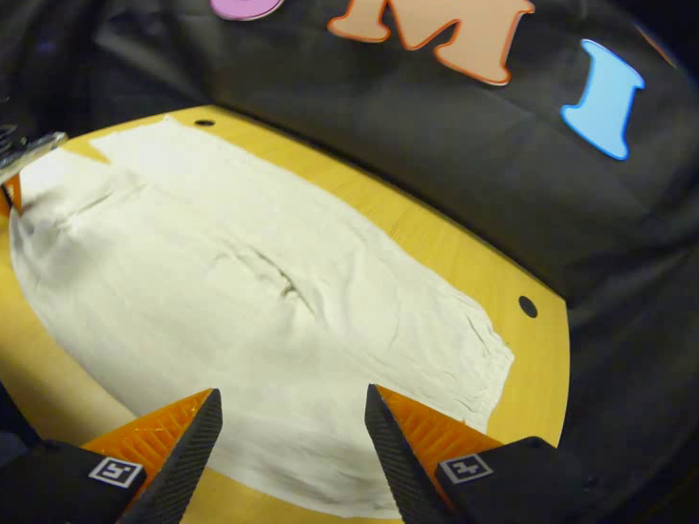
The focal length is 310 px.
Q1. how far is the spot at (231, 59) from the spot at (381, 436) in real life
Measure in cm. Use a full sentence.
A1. In the real scene, the spot at (381, 436) and the spot at (231, 59) are separated by 80.4cm, point to point.

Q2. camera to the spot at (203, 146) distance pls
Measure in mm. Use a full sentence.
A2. From the viewpoint of this photo, the spot at (203, 146) is 524mm away.

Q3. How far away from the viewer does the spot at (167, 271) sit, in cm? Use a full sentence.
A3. The estimated depth of the spot at (167, 271) from the camera is 27.9cm.

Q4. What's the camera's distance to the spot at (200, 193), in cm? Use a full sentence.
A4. Measured from the camera, the spot at (200, 193) is 41.6cm away.

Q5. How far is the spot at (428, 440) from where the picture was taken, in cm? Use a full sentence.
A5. Relative to the camera, the spot at (428, 440) sits at a depth of 9.6cm.

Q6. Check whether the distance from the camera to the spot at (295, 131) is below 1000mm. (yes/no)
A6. yes

